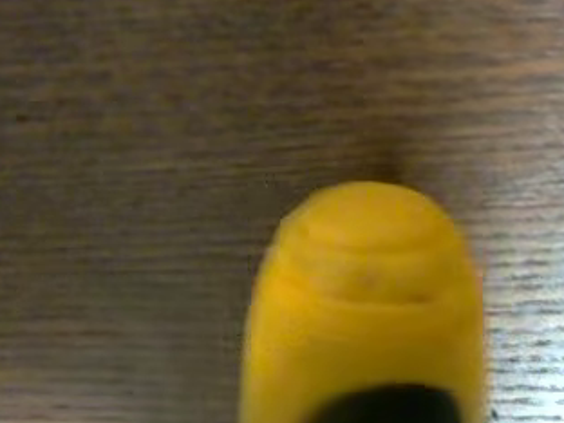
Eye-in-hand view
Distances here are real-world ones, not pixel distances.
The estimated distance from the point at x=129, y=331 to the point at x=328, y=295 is 4 cm.
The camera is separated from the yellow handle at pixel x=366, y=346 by 7 cm.
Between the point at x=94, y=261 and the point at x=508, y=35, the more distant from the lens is the point at x=94, y=261.
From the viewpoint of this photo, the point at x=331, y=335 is 7 cm away.
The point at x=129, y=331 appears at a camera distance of 10 cm.
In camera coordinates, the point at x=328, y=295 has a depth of 7 cm.
